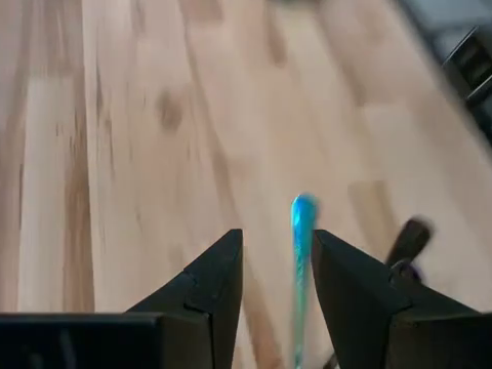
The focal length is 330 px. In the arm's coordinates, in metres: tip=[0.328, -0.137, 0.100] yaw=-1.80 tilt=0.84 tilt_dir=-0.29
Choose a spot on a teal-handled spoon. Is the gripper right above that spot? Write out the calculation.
Teal-handled spoon: at (304, 204)
Spot straight below the gripper: (256, 302)
Error right in the picture ≈ 0.036 m
Error up in the picture ≈ 0.068 m
Picture right, in the arm's axes = (cos(yaw), sin(yaw)) = (cos(-1.80), sin(-1.80)) = (-0.227, -0.974)
Picture up, in the arm's axes = (-sin(yaw), cos(yaw)) = (0.974, -0.227)
Move = error right × picture right + error up × picture up = 0.036 × (-0.227, -0.974) + 0.068 × (0.974, -0.227) = (0.058, -0.051) m
New position = tip + move = (0.328, -0.137) + (0.058, -0.051) = (0.386, -0.188) m
Length of the move = √(0.058² + (-0.051)²) = 0.077 m
Lined up (within 0.02 m)? 0.077 ≥ 0.02, so no
